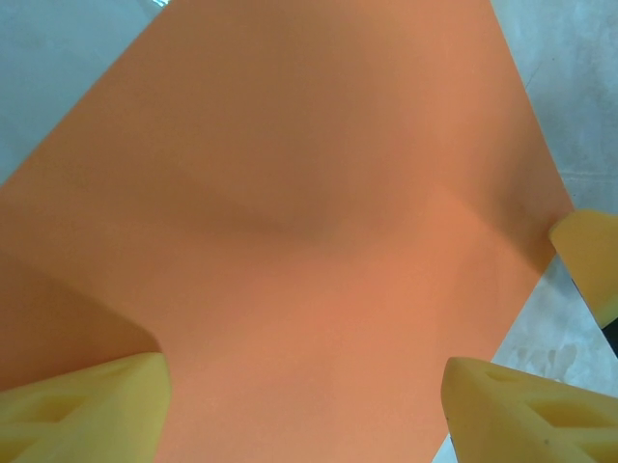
### Would the spot at (x=367, y=19) be more than 5 cm from the camera in this shot?
yes

### What's the depth of the spot at (x=367, y=290) in this frame? Measure in centimetres.
around 12.6 cm

### How far away does the spot at (x=448, y=66) sit from the point where this was shot? Measure in centimetres.
around 12.4 cm

### What's the depth to the spot at (x=393, y=213)? Measure in centimetres.
around 12.5 cm

### Distance of the spot at (x=397, y=183) from the lens? Measure in centimetres.
around 12.3 cm

### Tell me the distance between the camera and the spot at (x=499, y=268). Measure in centimetres.
around 16.8 cm

### Not the pixel distance, the real one: how far is the spot at (x=160, y=44) from the spot at (x=393, y=213)? Measure in centimetres.
around 8.2 cm

### distance camera the spot at (x=160, y=44)
Measure in centimetres.
around 7.9 cm

